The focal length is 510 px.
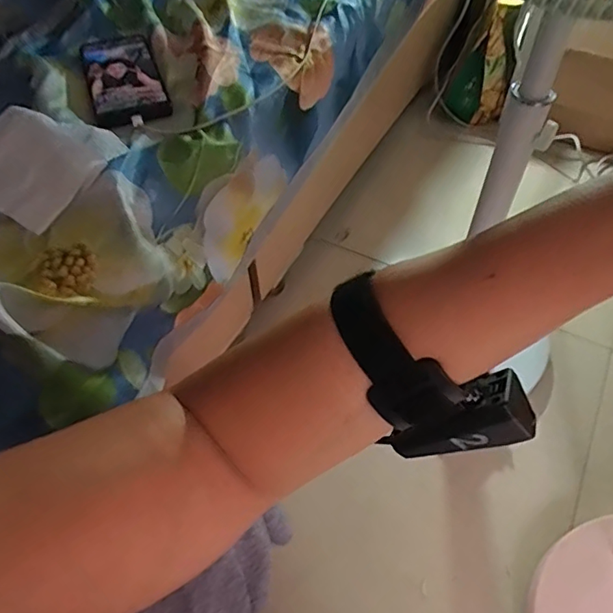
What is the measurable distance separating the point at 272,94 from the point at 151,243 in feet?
0.74

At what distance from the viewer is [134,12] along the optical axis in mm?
659

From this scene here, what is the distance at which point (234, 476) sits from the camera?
255 mm

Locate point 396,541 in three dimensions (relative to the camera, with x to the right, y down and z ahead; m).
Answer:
(0.129, 0.337, 0.728)

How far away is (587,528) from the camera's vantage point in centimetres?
68.6

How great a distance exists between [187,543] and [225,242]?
15.15 inches

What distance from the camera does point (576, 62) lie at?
107.3cm

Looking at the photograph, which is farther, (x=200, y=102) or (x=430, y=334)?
(x=200, y=102)

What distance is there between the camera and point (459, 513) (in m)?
0.73

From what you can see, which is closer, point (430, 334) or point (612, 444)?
point (430, 334)

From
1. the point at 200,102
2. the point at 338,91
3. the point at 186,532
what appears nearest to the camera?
the point at 186,532

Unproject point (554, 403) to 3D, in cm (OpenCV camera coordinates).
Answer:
(40.3, 15.7, 82.7)

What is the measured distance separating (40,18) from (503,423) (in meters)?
0.63

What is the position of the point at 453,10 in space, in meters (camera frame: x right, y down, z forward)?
(0.338, -0.682, 1.177)

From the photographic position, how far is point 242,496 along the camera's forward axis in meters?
0.26

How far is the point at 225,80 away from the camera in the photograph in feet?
1.82

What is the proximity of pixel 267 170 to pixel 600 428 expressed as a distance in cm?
66.1

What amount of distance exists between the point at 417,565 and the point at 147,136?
0.65 m

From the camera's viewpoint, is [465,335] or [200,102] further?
[200,102]

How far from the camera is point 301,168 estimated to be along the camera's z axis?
0.68 meters

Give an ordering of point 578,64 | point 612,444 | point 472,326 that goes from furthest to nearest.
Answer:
point 578,64, point 612,444, point 472,326

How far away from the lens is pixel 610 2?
0.34 m

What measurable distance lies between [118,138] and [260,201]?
0.581 feet
